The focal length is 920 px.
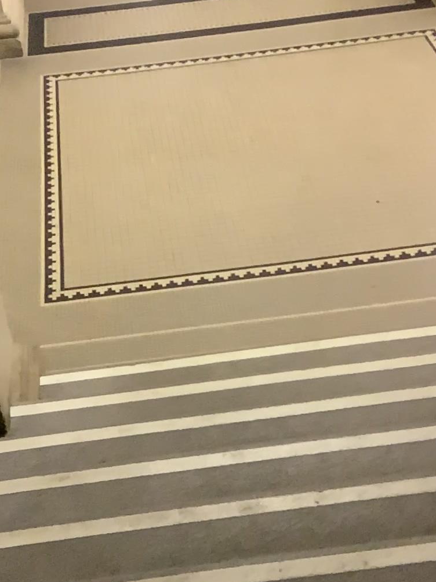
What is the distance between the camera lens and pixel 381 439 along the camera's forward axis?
9.95ft

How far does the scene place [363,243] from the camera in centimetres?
476

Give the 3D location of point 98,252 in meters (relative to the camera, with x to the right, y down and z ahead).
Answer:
(-0.63, -0.20, 4.81)

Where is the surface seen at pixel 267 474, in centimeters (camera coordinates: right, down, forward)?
(15, 57, 285)

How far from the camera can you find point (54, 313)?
14.7ft

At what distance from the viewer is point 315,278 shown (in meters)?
4.60

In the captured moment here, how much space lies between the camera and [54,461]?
309 centimetres

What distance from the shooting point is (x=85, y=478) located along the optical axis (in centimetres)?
292

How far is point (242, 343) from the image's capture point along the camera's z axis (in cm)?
417

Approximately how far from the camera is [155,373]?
3.86 m

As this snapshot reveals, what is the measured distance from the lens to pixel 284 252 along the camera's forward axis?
4.74m
